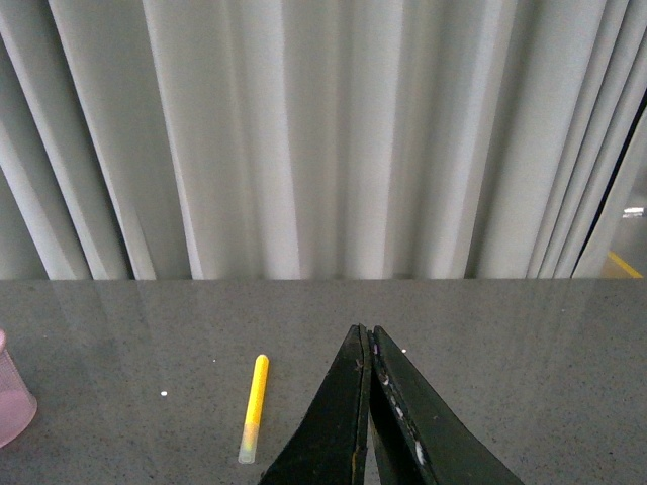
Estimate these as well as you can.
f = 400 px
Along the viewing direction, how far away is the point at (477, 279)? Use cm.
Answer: approximately 67 centimeters
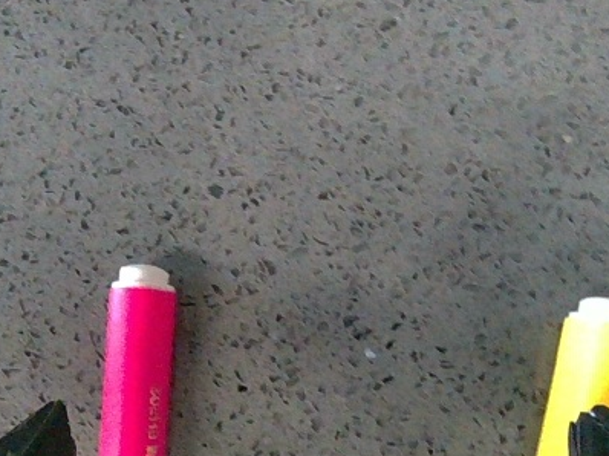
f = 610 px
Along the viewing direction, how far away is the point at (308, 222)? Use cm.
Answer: approximately 15 centimeters
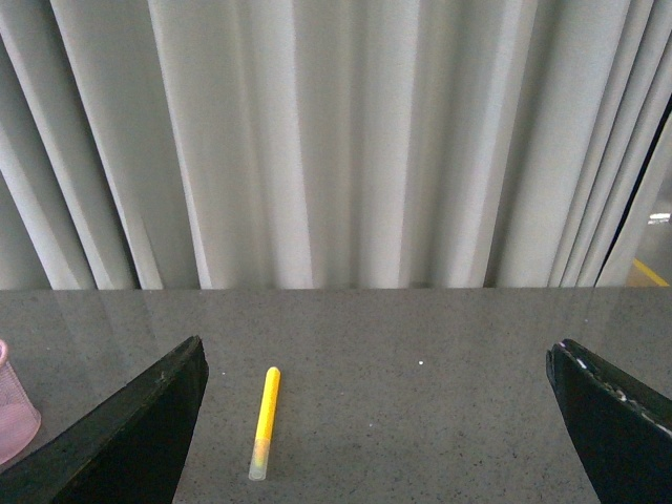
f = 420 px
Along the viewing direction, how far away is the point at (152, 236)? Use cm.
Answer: approximately 66 centimeters
